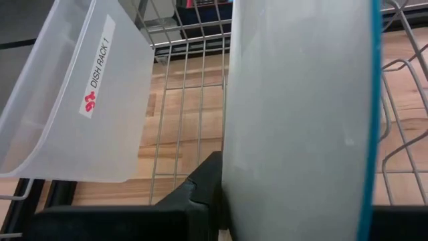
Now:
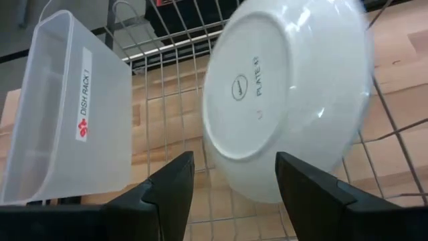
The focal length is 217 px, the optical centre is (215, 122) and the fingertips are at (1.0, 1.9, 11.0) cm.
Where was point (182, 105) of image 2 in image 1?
[203, 101]
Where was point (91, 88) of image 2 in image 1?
[107, 60]
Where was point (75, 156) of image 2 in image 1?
[75, 133]
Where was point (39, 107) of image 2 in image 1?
[47, 73]
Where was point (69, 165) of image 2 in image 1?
[66, 140]
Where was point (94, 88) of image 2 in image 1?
[111, 61]
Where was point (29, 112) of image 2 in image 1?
[35, 75]
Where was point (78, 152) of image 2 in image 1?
[79, 128]
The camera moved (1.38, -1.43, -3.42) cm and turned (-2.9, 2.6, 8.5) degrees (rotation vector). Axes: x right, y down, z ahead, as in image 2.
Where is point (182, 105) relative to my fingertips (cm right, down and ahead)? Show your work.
Match in image 1: (203, 101)
Lens distortion: small
With the camera's turn undone = (203, 101) rotated by (2.9, -2.6, -8.5) degrees = (189, 93)
Shift in y = 93 - 105 = -12 px
Pixels from centre = 93 - 122 = -29 px
Depth = (focal length * move down - pixels from centre * move ahead) / shift = (217 * (-1.43) - (-29) * (-3.42)) / (-12) = (-310.31 - 99.18) / (-12) = -409.49 / (-12) = 34.1 cm
Right of the camera = (x - centre x) * depth / focal length = (182 - 215) * 34.1 / 217 = -5.2 cm
Down from the camera = (y - centre y) * depth / focal length = (105 - 122) * 34.1 / 217 = -2.7 cm
From the fingertips = (right, down, depth) - fingertips = (-5.2, -2.7, 34.1) - (1.0, 1.9, 11.0) = (-6.2, -4.6, 23.1) cm
Between the fingers? no
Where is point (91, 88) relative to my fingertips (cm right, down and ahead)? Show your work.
Match in image 1: (107, 60)
Lens distortion: small
With the camera's turn undone = (107, 60) rotated by (2.9, -2.6, -8.5) degrees = (84, 64)
Shift in y = 64 - 88 = -24 px
Pixels from centre = 64 - 122 = -58 px
Depth = (focal length * move down - pixels from centre * move ahead) / shift = (217 * (-1.43) - (-58) * (-3.42)) / (-24) = (-310.31 - 198.36) / (-24) = -508.67 / (-24) = 21.2 cm
Right of the camera: about -12.3 cm
Down from the camera: about -3.4 cm
From the fingertips = (right, down, depth) - fingertips = (-12.3, -3.4, 21.2) - (1.0, 1.9, 11.0) = (-13.3, -5.3, 10.2) cm
Between the fingers? no
